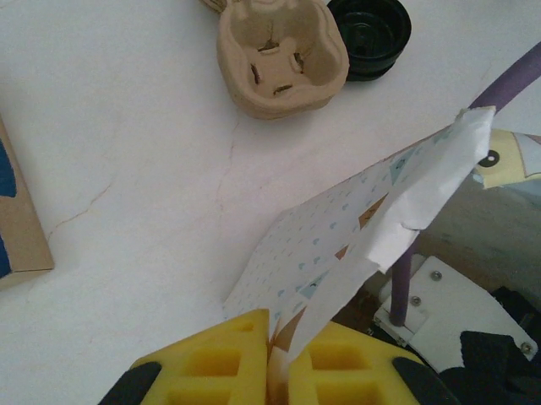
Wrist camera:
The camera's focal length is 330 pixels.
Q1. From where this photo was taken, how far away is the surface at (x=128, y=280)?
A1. Seen from the camera, the surface at (x=128, y=280) lies at a depth of 308 mm.

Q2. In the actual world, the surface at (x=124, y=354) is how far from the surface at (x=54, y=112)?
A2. The direct distance between the surface at (x=124, y=354) and the surface at (x=54, y=112) works out to 240 mm.

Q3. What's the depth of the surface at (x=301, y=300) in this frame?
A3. Relative to the camera, the surface at (x=301, y=300) sits at a depth of 79 mm.

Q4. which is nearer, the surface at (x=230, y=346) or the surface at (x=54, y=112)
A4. Measured from the camera, the closer of the surface at (x=230, y=346) and the surface at (x=54, y=112) is the surface at (x=230, y=346).

